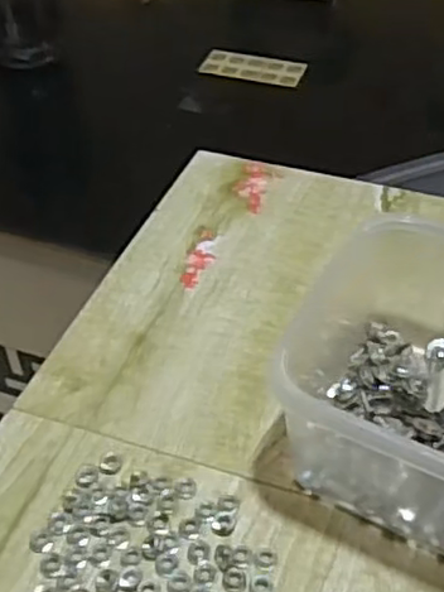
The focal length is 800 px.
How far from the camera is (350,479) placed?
42.5cm

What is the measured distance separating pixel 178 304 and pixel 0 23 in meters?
0.59

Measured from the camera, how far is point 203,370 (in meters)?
0.51

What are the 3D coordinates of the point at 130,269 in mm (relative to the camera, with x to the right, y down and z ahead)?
(-65, -19, 576)

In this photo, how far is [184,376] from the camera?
504mm

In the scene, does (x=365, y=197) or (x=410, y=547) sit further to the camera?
(x=365, y=197)

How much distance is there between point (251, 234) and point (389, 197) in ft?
0.39

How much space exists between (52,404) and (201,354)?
0.10 meters

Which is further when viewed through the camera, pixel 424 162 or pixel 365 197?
pixel 424 162

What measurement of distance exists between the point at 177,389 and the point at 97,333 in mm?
70

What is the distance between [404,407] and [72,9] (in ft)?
2.93

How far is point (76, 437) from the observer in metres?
0.47

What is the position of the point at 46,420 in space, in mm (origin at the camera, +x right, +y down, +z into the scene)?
(-103, 73, 477)

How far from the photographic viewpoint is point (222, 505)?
43.4cm

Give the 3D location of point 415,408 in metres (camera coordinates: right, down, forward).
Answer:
(0.113, 0.065, 0.465)

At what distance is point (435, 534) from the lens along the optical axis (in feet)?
1.34

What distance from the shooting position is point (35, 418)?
47.9cm

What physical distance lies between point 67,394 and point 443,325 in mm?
246

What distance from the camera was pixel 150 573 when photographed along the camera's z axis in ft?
1.33

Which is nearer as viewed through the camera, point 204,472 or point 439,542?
point 439,542

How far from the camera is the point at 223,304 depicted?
21.55 inches

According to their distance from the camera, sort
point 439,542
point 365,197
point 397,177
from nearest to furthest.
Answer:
point 439,542, point 365,197, point 397,177

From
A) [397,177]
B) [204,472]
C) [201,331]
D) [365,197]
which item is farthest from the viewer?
[397,177]
